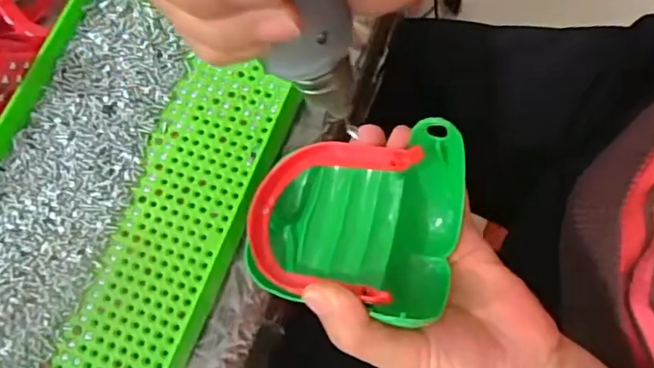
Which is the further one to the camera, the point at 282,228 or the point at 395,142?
the point at 282,228

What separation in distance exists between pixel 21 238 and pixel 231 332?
124mm

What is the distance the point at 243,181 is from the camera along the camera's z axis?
32.5cm

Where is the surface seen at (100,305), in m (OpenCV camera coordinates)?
(-0.121, 0.065, 0.309)

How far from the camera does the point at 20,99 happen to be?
328 mm

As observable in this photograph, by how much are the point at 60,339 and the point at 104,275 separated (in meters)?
0.039

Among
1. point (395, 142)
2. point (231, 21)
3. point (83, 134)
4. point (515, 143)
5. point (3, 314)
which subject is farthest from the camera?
point (515, 143)

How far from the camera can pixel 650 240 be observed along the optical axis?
0.961ft

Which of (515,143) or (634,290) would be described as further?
(515,143)

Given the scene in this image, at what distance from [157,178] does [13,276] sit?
0.295 feet

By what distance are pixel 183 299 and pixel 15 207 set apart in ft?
0.347

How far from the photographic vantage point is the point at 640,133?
14.53 inches

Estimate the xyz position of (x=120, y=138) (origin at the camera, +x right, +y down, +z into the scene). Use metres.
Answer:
(-0.119, -0.027, 0.332)

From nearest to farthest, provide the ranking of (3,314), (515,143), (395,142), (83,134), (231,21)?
(231,21)
(395,142)
(3,314)
(83,134)
(515,143)

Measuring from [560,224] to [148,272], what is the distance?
379mm

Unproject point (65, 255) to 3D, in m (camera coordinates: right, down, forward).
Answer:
(-0.141, 0.039, 0.311)

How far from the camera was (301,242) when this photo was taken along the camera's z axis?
286mm

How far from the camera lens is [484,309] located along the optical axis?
0.903 feet

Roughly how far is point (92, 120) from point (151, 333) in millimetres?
126

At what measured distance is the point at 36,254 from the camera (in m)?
0.309

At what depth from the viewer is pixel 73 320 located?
1.002 ft

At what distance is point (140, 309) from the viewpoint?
30.8 centimetres

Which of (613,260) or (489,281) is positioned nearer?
(489,281)
